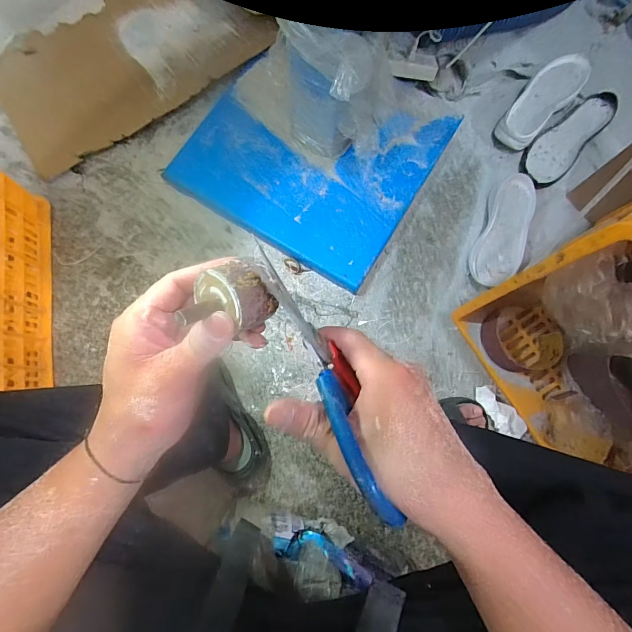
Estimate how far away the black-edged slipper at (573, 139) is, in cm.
84.0
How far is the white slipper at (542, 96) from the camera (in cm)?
83.9
